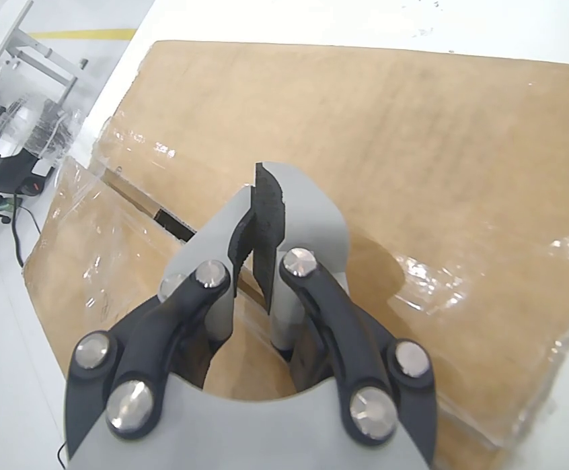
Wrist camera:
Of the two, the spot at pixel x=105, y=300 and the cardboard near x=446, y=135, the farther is the spot at pixel x=105, y=300.
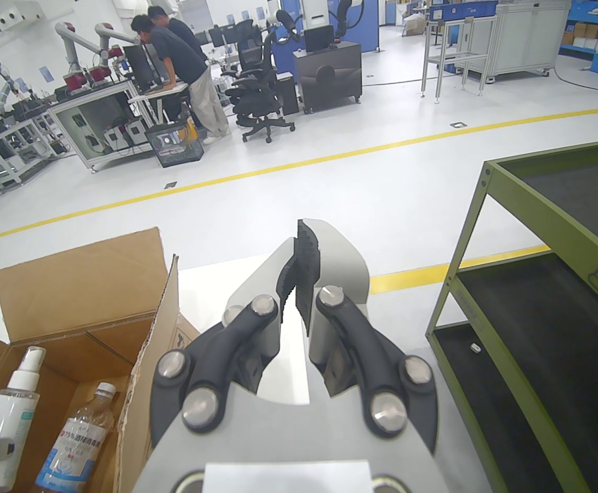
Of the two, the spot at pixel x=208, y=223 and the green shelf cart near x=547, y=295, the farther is the spot at pixel x=208, y=223.
